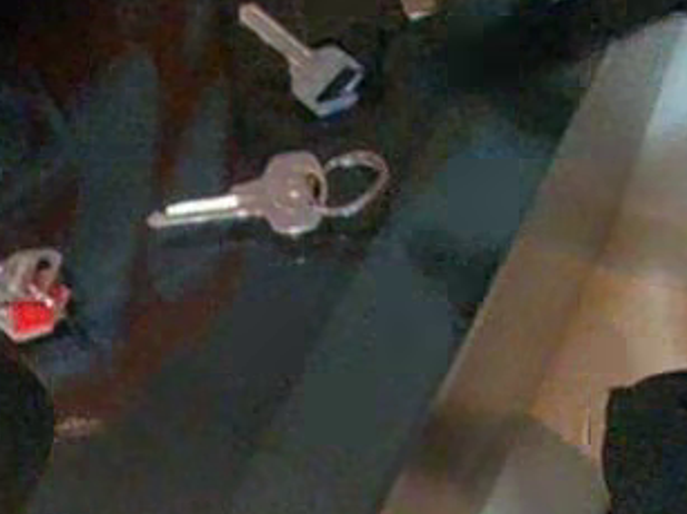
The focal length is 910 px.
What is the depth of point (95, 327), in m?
0.275
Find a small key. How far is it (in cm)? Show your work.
Position in the image: (325, 74)
Endpoints: (250, 3), (352, 104)
Apparent size = √((352 − 250)² + (104 − 3)²) = 144 px
Real size ≈ 4.6 cm
Distance = focal length × real size / apparent size = 910 × 4.6 / 144 = 29.1 cm
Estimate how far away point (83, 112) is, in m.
0.306
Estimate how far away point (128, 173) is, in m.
0.293
